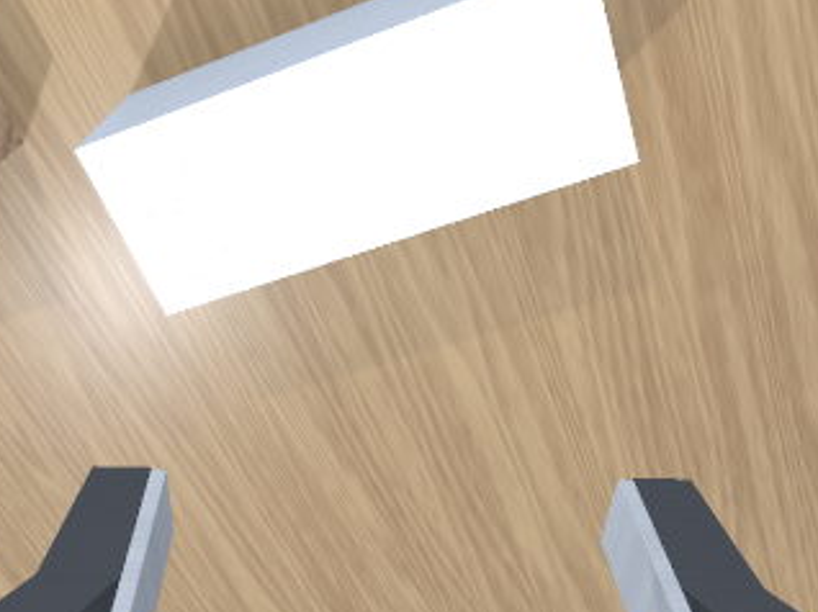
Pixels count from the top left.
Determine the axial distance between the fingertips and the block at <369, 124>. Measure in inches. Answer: 4.0
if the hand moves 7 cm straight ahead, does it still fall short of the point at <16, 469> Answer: Yes
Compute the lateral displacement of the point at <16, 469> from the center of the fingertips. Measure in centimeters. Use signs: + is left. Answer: 13.5
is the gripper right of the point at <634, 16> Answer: No
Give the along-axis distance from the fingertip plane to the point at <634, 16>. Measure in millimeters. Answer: 150
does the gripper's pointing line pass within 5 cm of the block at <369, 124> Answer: Yes
